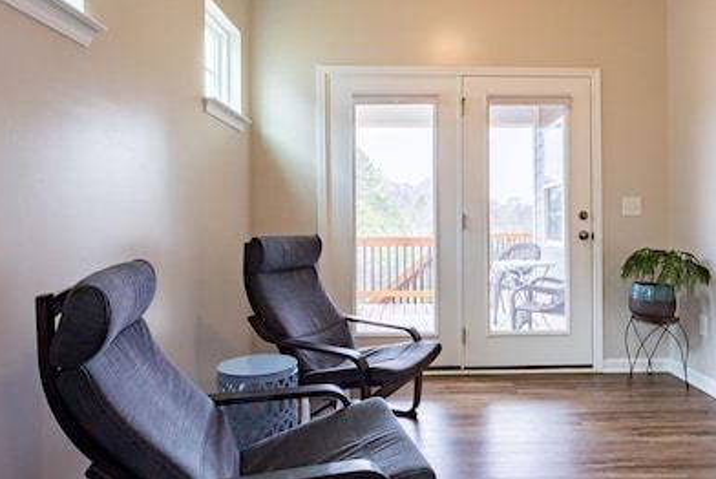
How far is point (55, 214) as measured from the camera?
1.67 metres

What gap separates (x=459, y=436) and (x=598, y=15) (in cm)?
296

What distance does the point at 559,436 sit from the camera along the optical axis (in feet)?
8.02

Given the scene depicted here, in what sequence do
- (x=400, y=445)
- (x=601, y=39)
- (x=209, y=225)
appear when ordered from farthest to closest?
(x=601, y=39) > (x=209, y=225) > (x=400, y=445)

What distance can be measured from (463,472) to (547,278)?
1790mm

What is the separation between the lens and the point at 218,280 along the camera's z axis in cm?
298

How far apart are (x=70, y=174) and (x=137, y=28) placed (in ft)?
2.42

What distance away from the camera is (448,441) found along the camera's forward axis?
2.47 m

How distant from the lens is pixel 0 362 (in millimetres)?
1487

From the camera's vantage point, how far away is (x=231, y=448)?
5.37 feet

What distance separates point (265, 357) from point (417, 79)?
2158 mm

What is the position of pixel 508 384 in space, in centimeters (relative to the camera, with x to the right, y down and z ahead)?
(101, 96, 329)

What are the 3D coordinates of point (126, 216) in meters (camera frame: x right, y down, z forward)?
(-0.84, -0.09, 2.04)

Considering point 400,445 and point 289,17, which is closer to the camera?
point 400,445

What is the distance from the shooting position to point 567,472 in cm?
209

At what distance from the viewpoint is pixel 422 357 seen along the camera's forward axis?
2570 mm

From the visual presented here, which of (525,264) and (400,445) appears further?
(525,264)

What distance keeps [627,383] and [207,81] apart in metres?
3.23

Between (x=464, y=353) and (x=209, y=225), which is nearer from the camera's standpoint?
(x=209, y=225)

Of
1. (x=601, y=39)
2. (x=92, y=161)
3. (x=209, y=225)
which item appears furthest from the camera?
(x=601, y=39)

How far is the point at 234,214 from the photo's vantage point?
3304mm

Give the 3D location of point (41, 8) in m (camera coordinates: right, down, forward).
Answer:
(-0.88, -0.66, 1.57)

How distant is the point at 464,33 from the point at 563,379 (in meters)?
2.49
